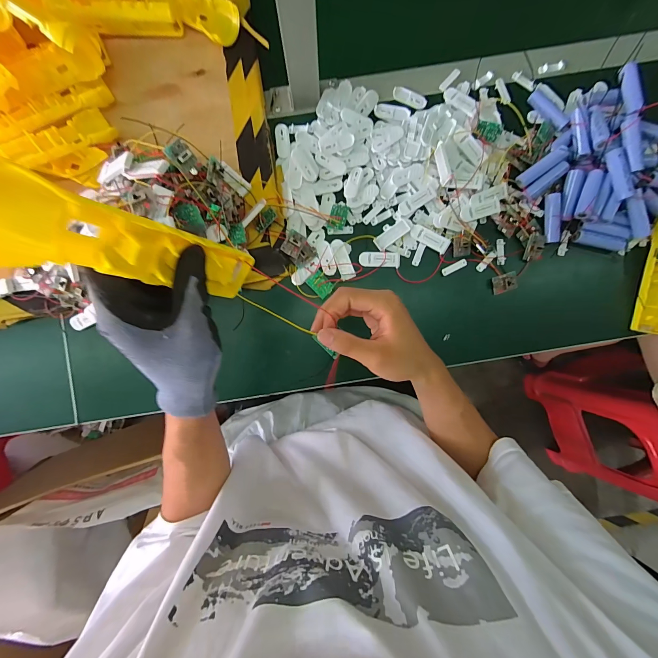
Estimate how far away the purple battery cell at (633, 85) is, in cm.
41.3
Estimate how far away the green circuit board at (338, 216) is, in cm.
42.8
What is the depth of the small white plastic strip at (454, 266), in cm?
43.7
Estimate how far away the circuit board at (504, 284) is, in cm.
43.4
